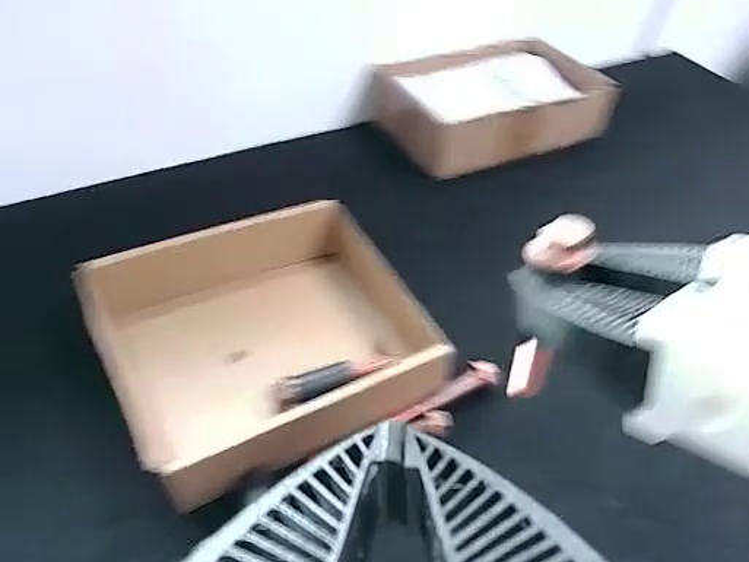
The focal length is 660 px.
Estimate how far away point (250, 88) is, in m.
0.506
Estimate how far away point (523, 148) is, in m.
0.570
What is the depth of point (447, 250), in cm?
48.1
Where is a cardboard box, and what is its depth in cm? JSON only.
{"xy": [202, 317], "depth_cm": 39.5}
